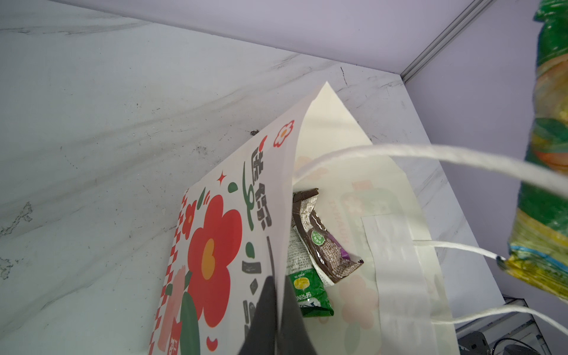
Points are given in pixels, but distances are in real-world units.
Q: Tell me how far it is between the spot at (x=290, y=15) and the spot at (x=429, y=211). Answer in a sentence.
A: The real-world distance between the spot at (x=290, y=15) and the spot at (x=429, y=211) is approximately 60.6 cm.
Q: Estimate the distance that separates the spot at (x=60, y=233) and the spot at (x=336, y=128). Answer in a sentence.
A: The spot at (x=336, y=128) lies at a distance from the spot at (x=60, y=233) of about 38.0 cm.
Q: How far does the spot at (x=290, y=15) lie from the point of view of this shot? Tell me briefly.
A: The spot at (x=290, y=15) sits 52.1 cm from the camera.
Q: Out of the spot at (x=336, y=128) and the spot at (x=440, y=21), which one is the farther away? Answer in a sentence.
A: In this photo, of the spot at (x=336, y=128) and the spot at (x=440, y=21), the more distant one is the spot at (x=440, y=21).
